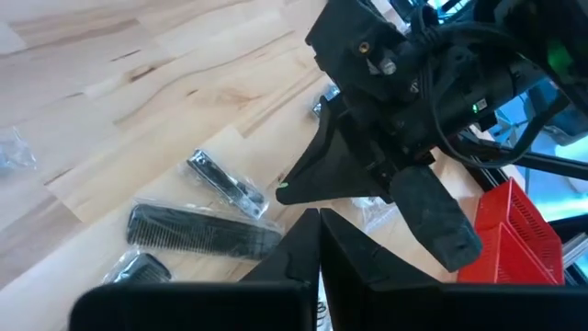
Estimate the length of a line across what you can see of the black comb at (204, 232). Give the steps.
Actual size ≈ 2.9 cm
Edge pixels: (201, 252), (207, 215)
Apparent size = sqrt((207 - 201)^2 + (252 - 215)^2) = 37 px
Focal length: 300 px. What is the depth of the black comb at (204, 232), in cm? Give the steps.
Distance from the camera = focal length * actual size / apparent size = 300 * 2.9 / 37 = 23.5 cm
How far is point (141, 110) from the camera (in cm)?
25.0
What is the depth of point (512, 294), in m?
0.034
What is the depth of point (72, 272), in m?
0.187
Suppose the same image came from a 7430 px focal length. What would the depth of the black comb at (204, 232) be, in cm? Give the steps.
Distance from the camera = focal length * actual size / apparent size = 7430 * 2.9 / 37 = 582.4 cm
